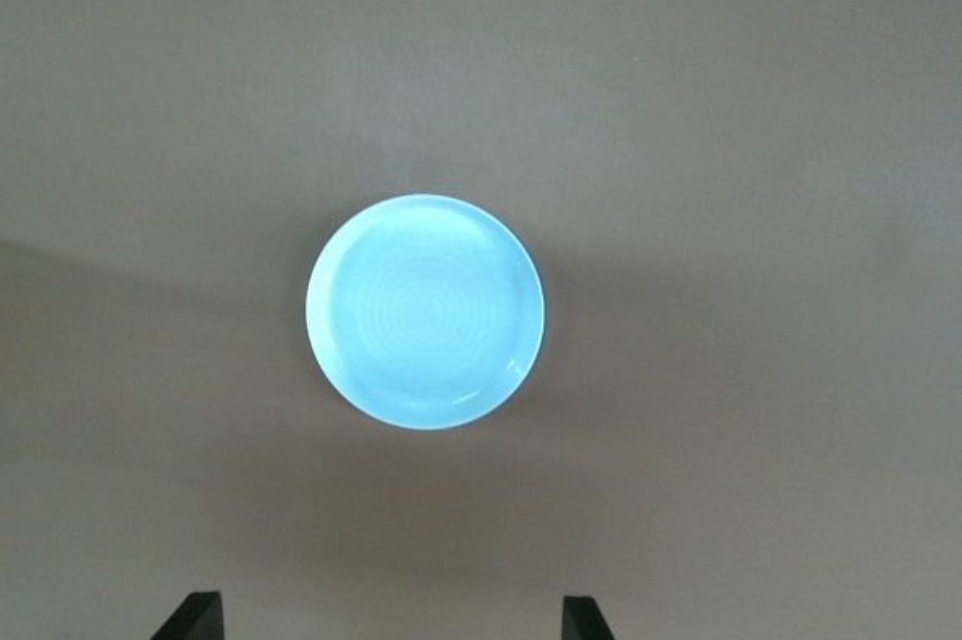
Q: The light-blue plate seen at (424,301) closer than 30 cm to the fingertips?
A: no
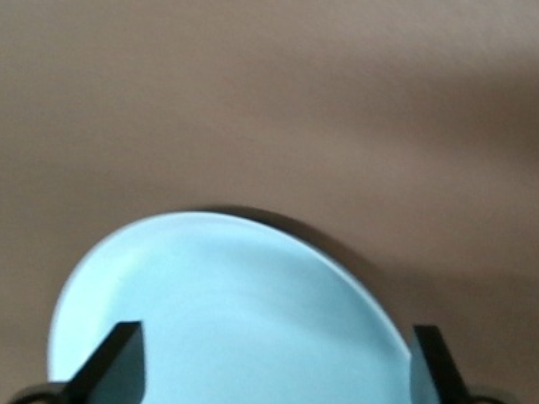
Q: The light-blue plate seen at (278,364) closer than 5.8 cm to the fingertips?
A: no
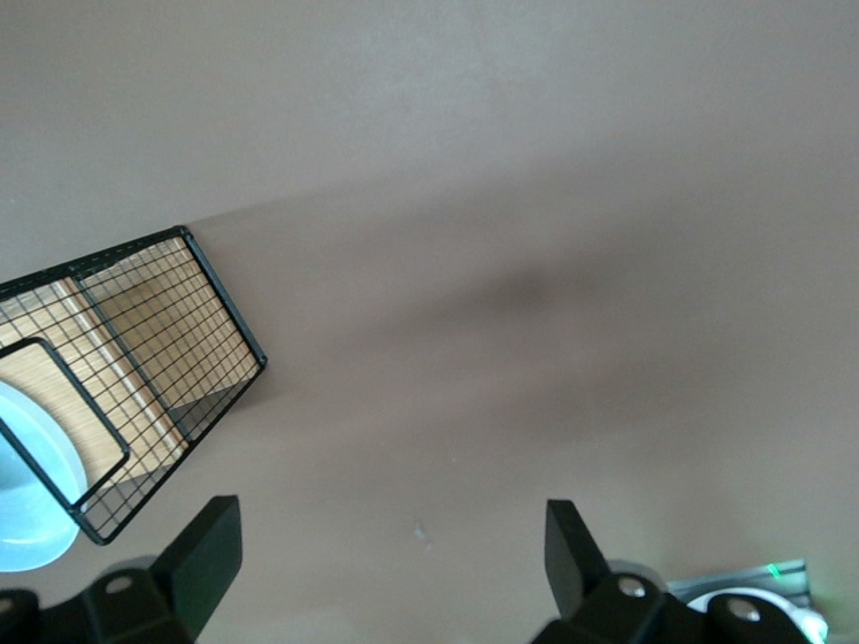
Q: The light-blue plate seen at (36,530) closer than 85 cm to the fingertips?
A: yes
